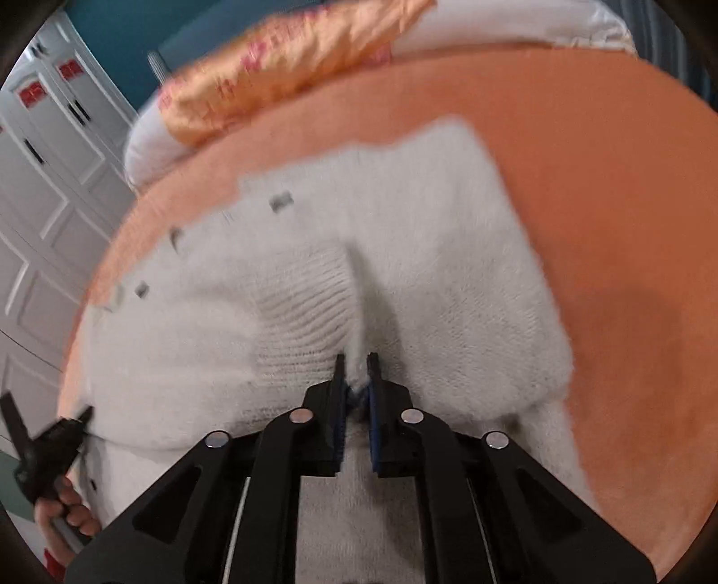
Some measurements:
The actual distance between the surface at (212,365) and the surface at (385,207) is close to 14.4 centimetres.
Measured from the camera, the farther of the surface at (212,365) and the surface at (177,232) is the surface at (177,232).
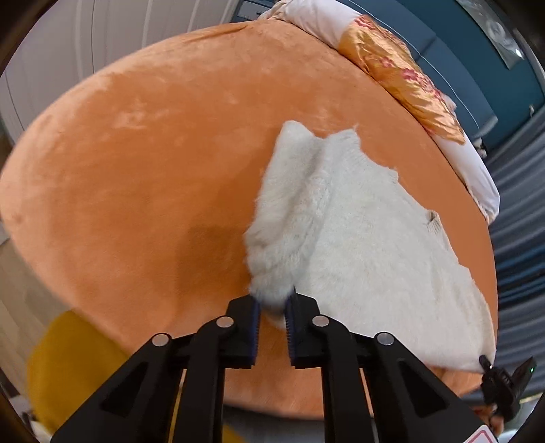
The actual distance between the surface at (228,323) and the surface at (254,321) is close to 1.2 centimetres.
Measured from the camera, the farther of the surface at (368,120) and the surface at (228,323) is the surface at (368,120).
